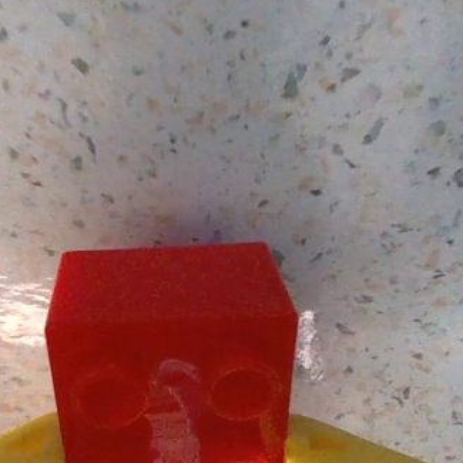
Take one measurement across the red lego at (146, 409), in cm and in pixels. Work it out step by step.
Actual size ≈ 3.0 cm
Opposite edges: (57, 409), (287, 409)
Size in pixels = 287 - 57 = 230 px
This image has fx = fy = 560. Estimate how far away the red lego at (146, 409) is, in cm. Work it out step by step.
Distance = focal length × actual size / size in pixels = 560 × 3.0 / 230 = 7.3 cm
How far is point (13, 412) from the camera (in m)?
0.121
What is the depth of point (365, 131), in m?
0.094
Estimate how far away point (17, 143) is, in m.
0.097
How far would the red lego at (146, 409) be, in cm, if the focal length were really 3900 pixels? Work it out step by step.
Distance = focal length × actual size / size in pixels = 3900 × 3.0 / 230 = 50.9 cm
